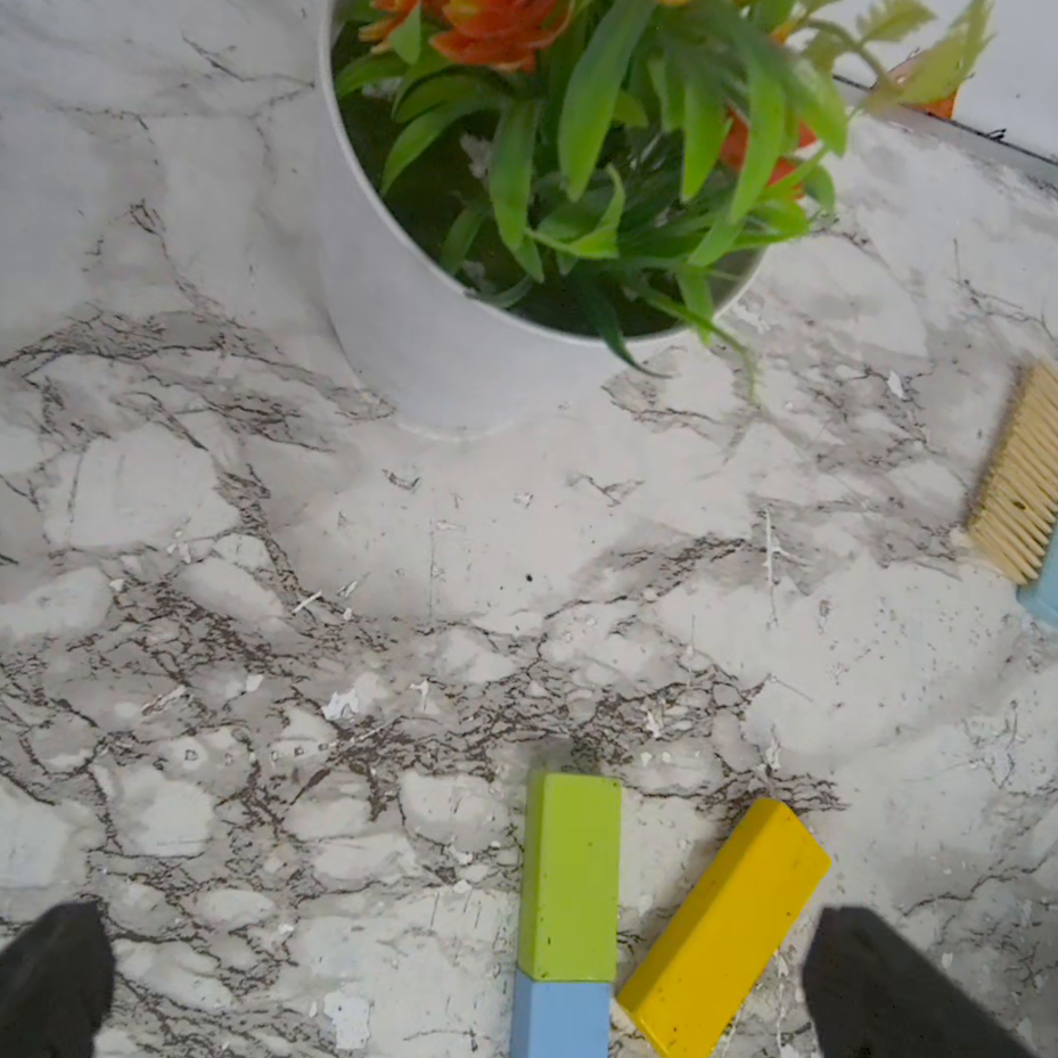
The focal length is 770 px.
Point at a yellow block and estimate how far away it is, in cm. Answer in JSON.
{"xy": [696, 976], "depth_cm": 26.4}
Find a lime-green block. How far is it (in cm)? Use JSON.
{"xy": [574, 810], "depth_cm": 26.3}
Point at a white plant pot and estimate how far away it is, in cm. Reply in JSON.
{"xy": [468, 368], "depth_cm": 20.9}
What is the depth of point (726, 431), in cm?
33.4
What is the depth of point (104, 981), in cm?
9.6
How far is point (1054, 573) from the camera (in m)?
0.369
